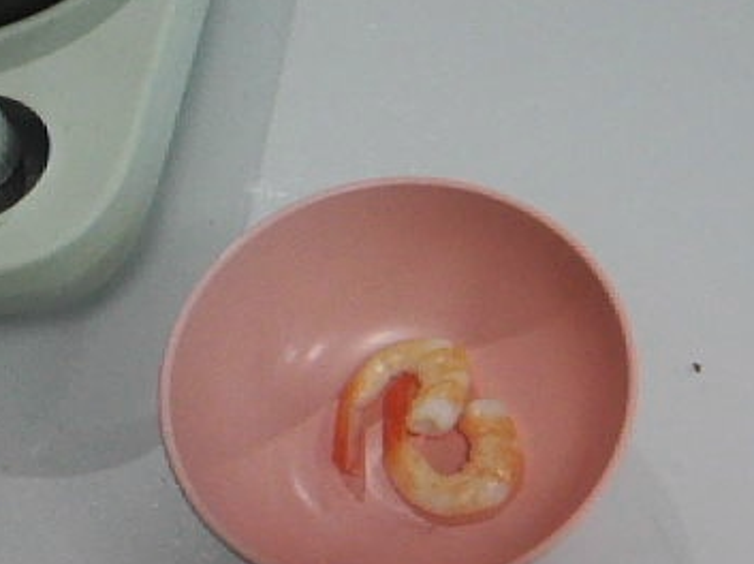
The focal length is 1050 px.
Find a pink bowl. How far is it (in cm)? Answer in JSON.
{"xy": [368, 265], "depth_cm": 34.2}
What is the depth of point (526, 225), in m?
0.325
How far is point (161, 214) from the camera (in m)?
0.395
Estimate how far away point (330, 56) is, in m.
0.432
